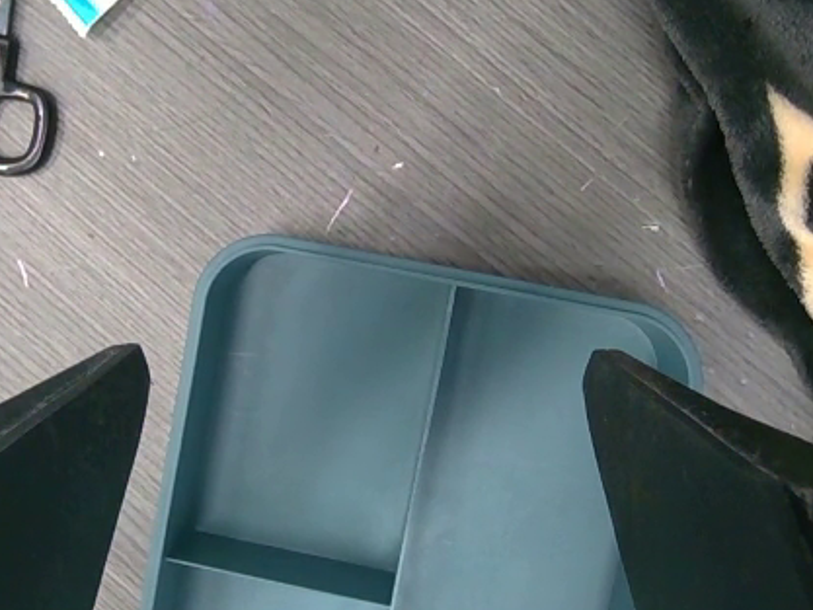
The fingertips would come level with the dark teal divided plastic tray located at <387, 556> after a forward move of 12 millimeters.
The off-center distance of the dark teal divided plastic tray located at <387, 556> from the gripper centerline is 7 millimeters right.
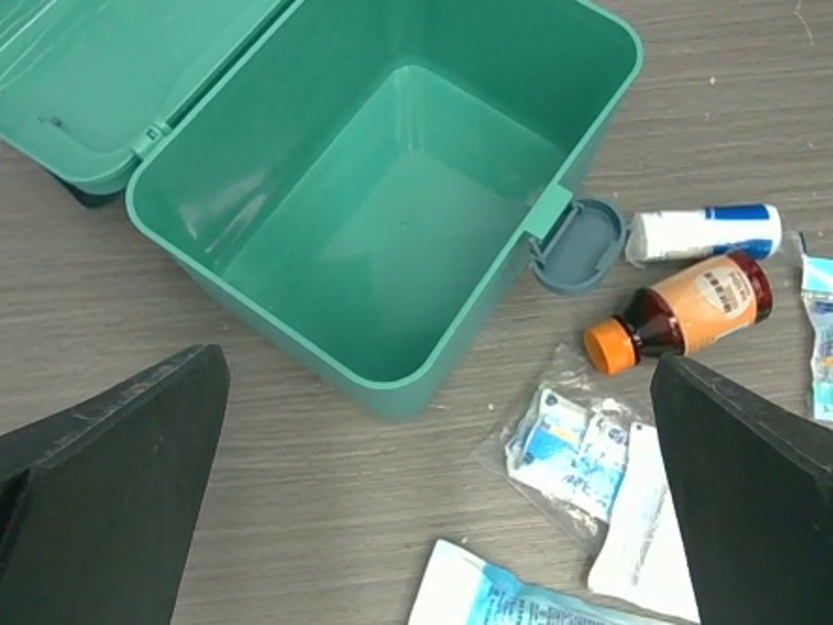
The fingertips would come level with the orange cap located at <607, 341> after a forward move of 143 millimeters.
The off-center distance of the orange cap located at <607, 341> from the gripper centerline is 87 millimeters right.
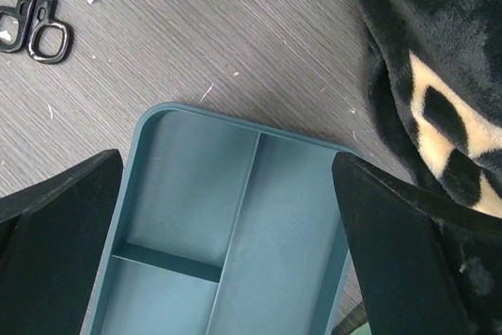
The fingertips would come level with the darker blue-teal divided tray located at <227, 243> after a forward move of 17 millimeters.
